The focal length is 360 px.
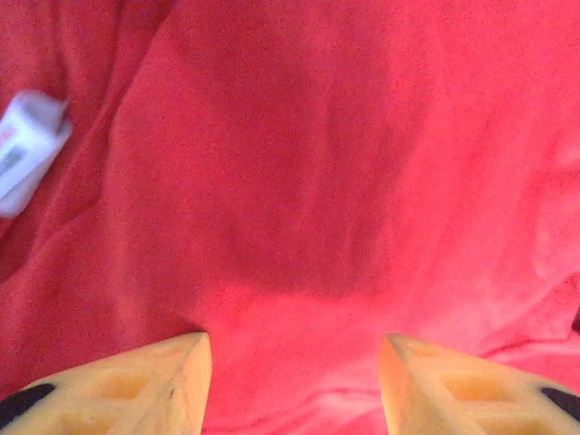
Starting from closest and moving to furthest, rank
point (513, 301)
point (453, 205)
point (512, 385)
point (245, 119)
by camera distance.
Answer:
point (512, 385)
point (245, 119)
point (453, 205)
point (513, 301)

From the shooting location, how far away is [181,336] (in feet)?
0.28

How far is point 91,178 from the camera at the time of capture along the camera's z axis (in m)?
0.08

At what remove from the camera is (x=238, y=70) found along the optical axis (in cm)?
8.0

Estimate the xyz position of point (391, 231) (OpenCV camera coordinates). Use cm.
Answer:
(3.0, 0.4, 10.7)

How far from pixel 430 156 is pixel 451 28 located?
0.03m

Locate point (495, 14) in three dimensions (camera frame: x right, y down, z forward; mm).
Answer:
(54, -53, 93)

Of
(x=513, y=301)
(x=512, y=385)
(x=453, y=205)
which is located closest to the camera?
(x=512, y=385)

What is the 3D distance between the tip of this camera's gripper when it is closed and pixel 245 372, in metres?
0.03

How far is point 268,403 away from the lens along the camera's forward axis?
4.61 inches

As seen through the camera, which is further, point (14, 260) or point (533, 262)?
point (533, 262)

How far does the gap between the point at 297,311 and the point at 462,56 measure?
3.27 inches

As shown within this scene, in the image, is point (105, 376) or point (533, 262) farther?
point (533, 262)

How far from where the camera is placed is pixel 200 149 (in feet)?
0.28

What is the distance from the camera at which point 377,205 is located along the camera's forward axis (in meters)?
0.10

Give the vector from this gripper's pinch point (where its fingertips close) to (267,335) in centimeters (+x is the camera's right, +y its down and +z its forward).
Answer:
(-0.8, 0.5, 0.8)

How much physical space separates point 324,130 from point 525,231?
83 mm

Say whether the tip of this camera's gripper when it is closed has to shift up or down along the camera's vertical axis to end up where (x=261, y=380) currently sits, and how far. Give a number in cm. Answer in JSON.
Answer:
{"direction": "down", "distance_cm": 2.1}

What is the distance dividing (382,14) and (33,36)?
7.5 centimetres

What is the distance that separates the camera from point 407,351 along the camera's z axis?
0.256ft

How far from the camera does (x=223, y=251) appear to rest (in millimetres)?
92

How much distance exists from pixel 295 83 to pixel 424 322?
0.09 meters

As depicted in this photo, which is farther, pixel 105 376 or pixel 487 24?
pixel 487 24

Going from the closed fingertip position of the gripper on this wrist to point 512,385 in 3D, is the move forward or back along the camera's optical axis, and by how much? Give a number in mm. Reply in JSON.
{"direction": "back", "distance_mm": 31}

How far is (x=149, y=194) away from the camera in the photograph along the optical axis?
8.4cm

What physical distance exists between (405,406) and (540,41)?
103mm

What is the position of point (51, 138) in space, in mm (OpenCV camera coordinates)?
(-48, -16, 70)
